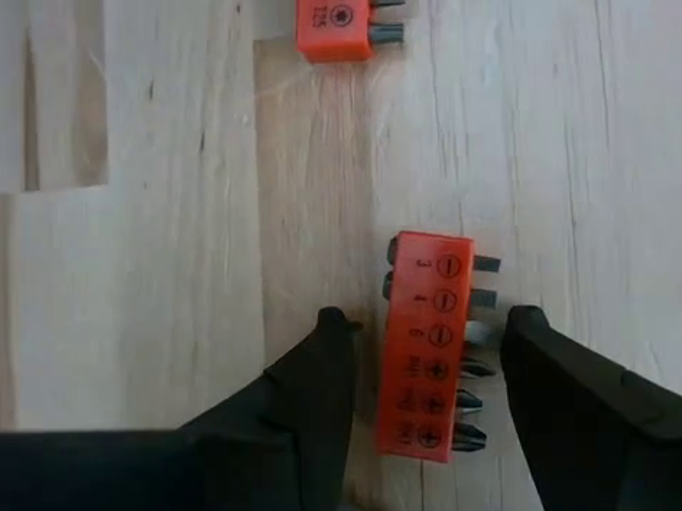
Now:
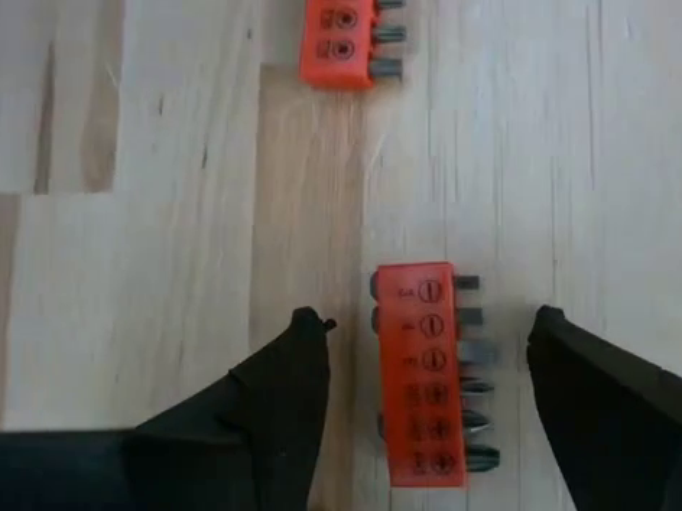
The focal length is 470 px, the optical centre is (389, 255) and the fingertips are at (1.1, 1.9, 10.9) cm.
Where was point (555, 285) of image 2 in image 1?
[576, 245]
